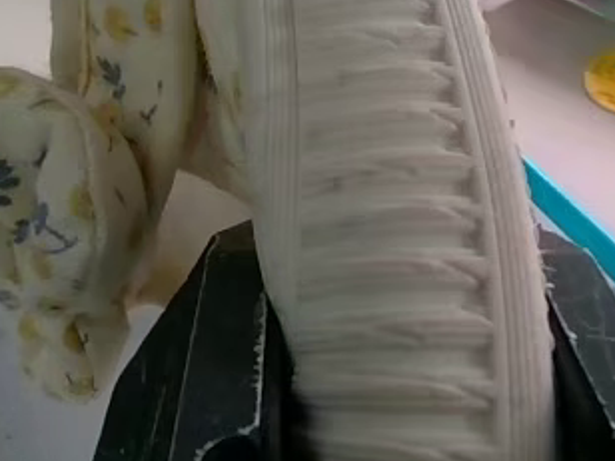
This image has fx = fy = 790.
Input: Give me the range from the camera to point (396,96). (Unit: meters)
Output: Looks like 0.067 meters.
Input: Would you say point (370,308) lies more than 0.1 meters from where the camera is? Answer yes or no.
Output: no
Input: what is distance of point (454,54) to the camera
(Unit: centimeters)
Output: Roughly 6.9 centimeters from the viewpoint.
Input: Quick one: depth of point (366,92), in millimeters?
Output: Close to 67 millimeters.
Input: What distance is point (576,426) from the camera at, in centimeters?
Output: 6.1 centimeters or so.
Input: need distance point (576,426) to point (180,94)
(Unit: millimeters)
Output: They're about 62 millimeters apart.
